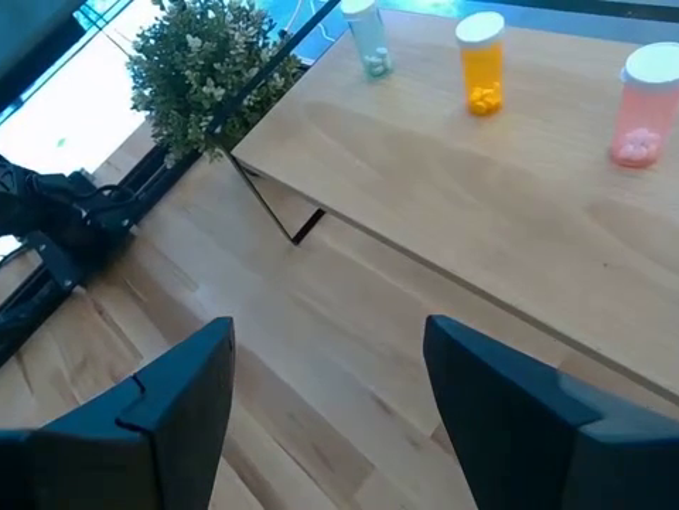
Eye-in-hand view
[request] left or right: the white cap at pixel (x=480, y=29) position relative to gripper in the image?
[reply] right
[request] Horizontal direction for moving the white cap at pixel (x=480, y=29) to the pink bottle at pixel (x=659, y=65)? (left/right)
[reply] right
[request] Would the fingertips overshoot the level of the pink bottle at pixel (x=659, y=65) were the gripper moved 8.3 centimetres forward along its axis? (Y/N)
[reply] N
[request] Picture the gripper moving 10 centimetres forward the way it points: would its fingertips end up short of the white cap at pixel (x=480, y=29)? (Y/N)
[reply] Y
